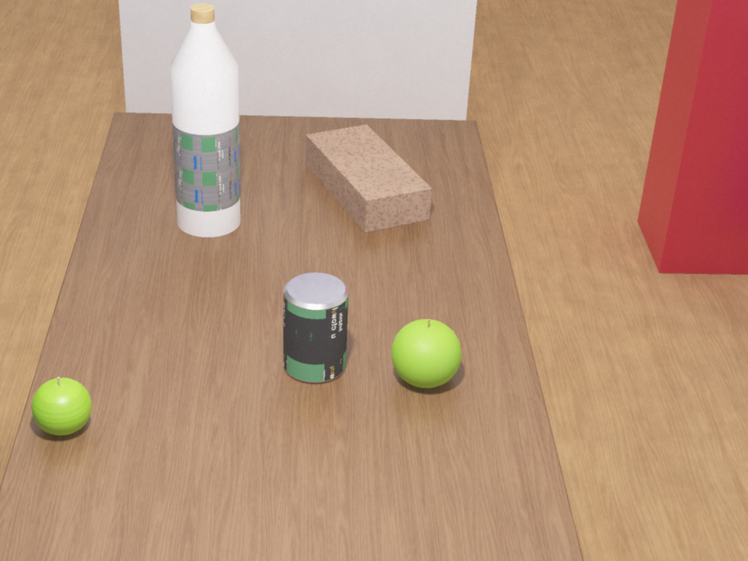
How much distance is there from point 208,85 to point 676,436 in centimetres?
129.1

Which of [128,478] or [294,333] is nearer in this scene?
[128,478]

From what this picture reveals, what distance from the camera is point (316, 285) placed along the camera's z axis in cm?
144.4

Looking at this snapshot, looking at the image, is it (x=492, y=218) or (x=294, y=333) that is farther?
(x=492, y=218)

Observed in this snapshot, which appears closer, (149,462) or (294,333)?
(149,462)

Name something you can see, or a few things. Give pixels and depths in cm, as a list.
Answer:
- bottle (206, 129): 164.6 cm

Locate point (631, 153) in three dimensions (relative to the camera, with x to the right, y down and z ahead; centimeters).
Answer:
(70.7, -34.8, 348.5)

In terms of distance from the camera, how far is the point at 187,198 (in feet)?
5.605

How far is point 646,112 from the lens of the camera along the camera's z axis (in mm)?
3718

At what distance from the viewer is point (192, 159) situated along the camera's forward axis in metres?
1.672

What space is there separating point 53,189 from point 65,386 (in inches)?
75.32

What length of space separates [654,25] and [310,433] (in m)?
3.258

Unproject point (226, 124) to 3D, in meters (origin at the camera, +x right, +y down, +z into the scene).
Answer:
(-0.192, -0.203, 1.656)

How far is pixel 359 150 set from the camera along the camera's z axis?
1.858 m

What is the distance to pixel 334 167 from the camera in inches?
71.60

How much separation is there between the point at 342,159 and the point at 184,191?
0.250 meters

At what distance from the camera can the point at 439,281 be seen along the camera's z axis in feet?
5.464

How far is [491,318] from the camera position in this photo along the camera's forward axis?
1.599 m
